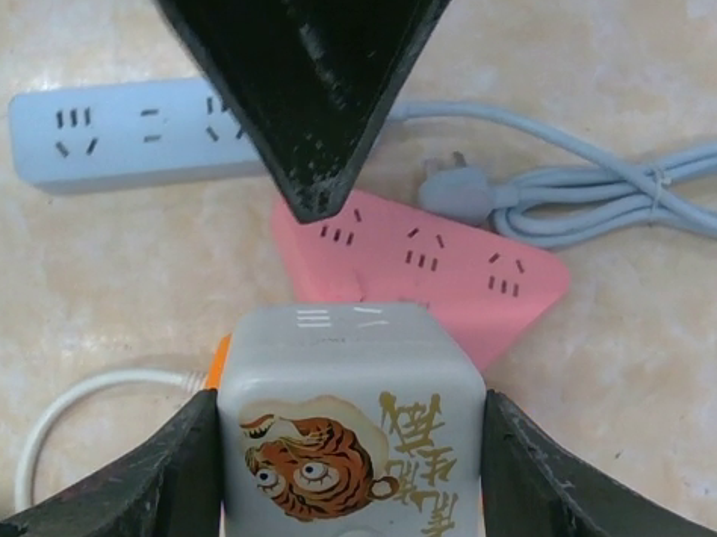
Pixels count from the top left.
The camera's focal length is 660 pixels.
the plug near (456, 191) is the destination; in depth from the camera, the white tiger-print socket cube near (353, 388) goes farther
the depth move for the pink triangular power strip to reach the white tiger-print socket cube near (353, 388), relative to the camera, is closer
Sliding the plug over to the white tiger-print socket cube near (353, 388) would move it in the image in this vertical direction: down.
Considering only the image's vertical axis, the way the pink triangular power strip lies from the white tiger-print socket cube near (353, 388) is up.
